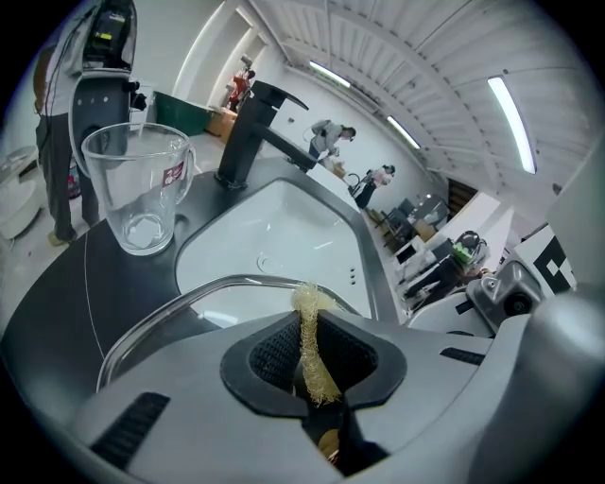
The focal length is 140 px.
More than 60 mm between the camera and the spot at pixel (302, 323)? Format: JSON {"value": true}
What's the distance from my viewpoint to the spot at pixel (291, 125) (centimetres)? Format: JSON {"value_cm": 400}
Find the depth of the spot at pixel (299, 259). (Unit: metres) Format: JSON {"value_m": 0.42}
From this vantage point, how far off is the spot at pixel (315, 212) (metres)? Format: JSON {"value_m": 0.49}
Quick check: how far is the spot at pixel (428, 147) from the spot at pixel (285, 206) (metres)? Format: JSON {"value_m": 4.56}
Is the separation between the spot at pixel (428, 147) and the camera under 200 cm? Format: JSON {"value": false}
